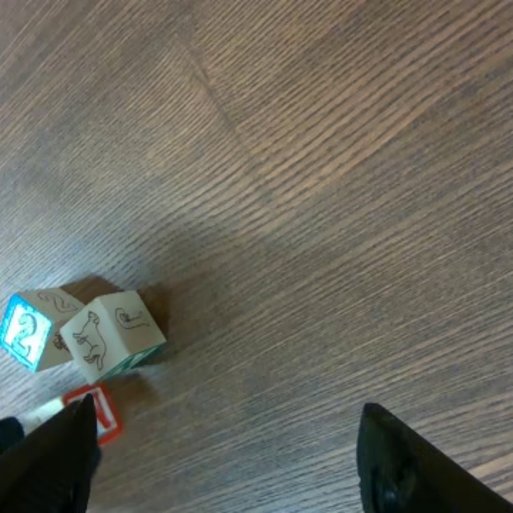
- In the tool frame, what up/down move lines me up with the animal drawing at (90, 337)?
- down 46 mm
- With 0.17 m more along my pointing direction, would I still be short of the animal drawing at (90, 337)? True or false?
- false
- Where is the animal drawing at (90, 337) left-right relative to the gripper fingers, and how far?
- left 60 mm
